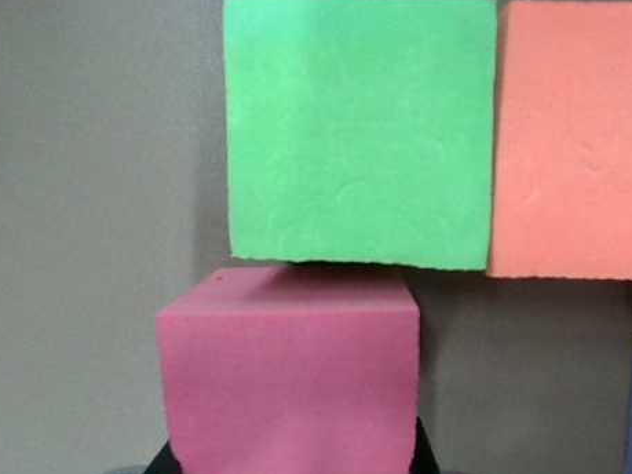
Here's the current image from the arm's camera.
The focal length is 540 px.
Input: Distance between the green block near (361, 126) and the red block near (291, 408) please
In cm, please.
Output: 6.5
Input: How much more remote from the camera is point (570, 325) than the green block near (361, 126)? In cm, please.
Output: 5.8
Input: Give the depth of the red block near (291, 408) relative to the camera. In cm, please.
Output: 11.9
Input: Give the depth of point (187, 117) relative to the camera. In cm, please.
Output: 18.4
Input: Point (587, 55) and point (32, 97): which of them is farther from the lens?
Output: point (32, 97)
Input: Give the depth of point (329, 299) relative to the camera. In cm, please.
Output: 12.7
Input: Camera distance of point (521, 128)? In cm, please.
Output: 11.5
Input: Can you measure point (329, 299) to point (32, 97)? In cm, please.
Output: 13.5
